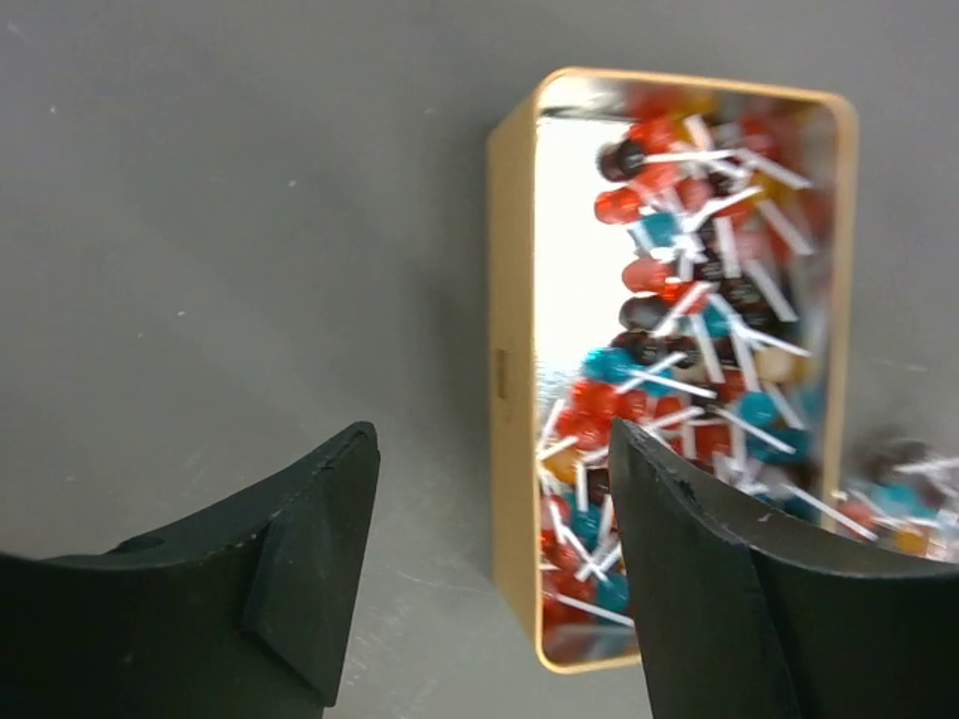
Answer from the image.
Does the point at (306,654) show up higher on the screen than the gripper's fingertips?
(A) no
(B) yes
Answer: A
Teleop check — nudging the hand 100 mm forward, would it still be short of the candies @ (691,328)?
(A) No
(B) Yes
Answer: A
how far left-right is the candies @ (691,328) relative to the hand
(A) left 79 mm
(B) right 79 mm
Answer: B
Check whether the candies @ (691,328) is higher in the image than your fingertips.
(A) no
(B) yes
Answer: B
